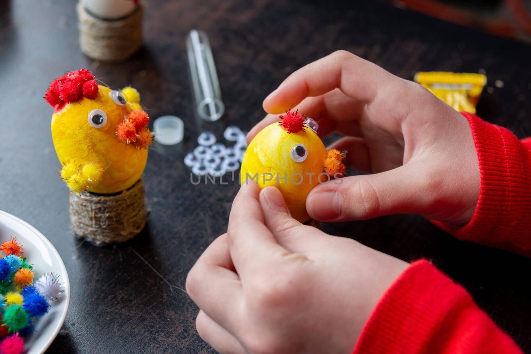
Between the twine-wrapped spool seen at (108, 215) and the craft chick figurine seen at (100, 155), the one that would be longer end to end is the craft chick figurine.
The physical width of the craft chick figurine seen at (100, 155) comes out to 4.3 centimetres.
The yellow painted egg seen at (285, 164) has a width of 4.6 centimetres.
